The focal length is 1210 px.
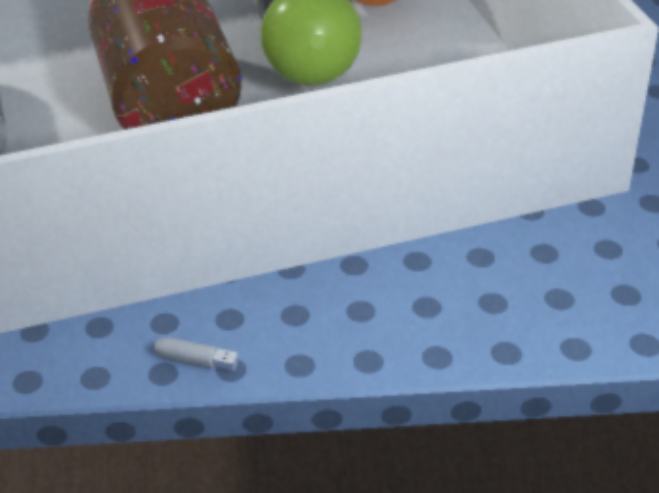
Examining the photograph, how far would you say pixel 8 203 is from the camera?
0.62 metres

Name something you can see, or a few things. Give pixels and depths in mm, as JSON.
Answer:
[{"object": "jar", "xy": [159, 44], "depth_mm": 740}, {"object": "plug", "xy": [195, 354], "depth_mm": 657}]

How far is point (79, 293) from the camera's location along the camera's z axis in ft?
2.24

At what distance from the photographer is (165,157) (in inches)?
25.05

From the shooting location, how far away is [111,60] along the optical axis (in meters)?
0.76

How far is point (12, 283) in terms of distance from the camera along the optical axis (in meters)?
0.66

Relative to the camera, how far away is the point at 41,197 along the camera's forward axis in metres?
0.63

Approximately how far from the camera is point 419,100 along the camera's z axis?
66.5cm

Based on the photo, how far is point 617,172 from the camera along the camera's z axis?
2.470 ft
